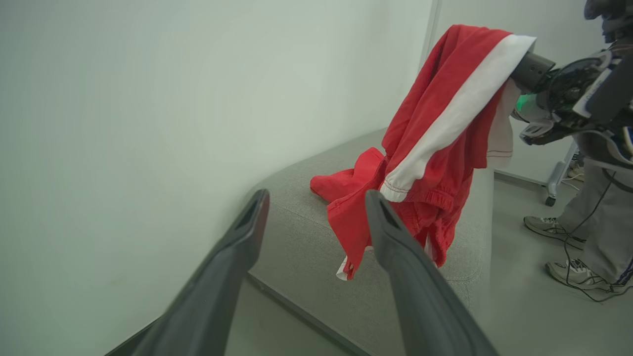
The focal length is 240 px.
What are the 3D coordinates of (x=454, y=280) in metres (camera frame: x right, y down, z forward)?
(0.224, 0.150, 0.388)

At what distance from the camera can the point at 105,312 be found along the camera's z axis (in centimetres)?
45.6

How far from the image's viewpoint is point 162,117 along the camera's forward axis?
0.431 metres

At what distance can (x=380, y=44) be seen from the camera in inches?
39.74

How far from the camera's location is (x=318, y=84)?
759mm

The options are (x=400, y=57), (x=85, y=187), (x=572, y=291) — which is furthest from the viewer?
(x=400, y=57)

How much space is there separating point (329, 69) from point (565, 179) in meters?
2.019

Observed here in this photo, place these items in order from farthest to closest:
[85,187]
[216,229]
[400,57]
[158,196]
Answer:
[400,57], [216,229], [158,196], [85,187]

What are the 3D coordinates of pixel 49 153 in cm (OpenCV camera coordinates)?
(-38.0, -5.2, 32.0)

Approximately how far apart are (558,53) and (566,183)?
0.958 meters

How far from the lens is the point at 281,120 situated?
2.245ft

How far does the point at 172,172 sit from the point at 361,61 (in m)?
0.791

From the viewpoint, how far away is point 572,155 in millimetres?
1283

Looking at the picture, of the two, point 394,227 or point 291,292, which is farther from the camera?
point 291,292

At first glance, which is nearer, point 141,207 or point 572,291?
point 141,207

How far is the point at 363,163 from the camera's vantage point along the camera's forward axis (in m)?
0.530

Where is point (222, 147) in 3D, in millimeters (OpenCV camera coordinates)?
(-221, -97, 559)

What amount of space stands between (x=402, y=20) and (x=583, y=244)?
1289 millimetres

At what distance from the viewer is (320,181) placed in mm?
509

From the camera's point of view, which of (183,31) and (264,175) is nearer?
(183,31)

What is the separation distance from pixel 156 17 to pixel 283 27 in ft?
0.959

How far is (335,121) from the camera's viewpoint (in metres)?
0.925

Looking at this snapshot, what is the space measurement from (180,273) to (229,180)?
0.255 m
